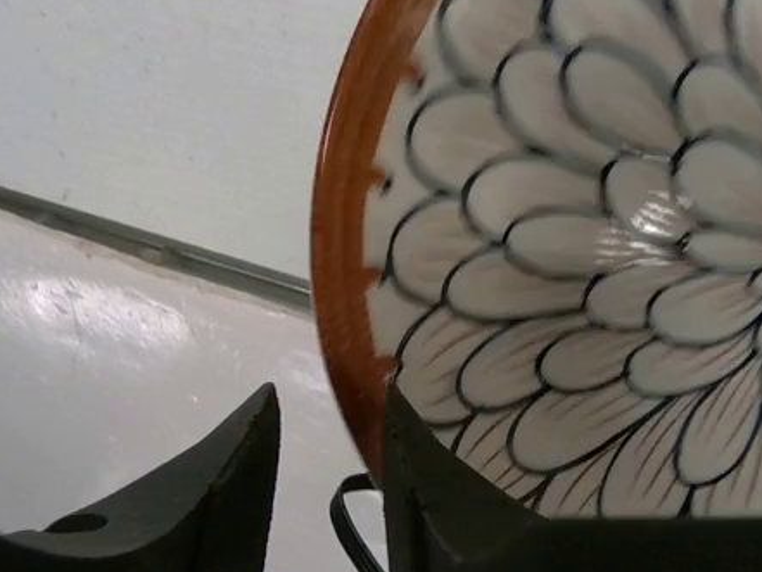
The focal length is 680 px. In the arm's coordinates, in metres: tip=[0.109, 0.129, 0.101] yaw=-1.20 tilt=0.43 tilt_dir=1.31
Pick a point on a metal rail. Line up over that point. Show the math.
Metal rail: at (64, 220)
Going straight down, the gripper lands at: (354, 358)
Gap right in the picture ≈ -0.160 m
Gap up in the picture ≈ -0.032 m (as if seen from straight overhead; perspective puts the point's pixel above the landing spot)
Picture right, in the arm's axes = (cos(yaw), sin(yaw)) = (cos(-1.20), sin(-1.20)) = (0.362, -0.932)
Picture up, in the arm's axes = (-sin(yaw), cos(yaw)) = (0.932, 0.362)
Move = gap right · picture right + gap up · picture up = -0.160 · (0.362, -0.932) + (-0.032) · (0.932, 0.362) = (-0.088, 0.138) m
New position = tip + move = (0.109, 0.129) + (-0.088, 0.138) = (0.021, 0.267) m
Distance to move = √((-0.088)² + 0.138²) = 0.164 m
Lined up to begin with (within 0.02 m)? 0.164 ≥ 0.02, so no
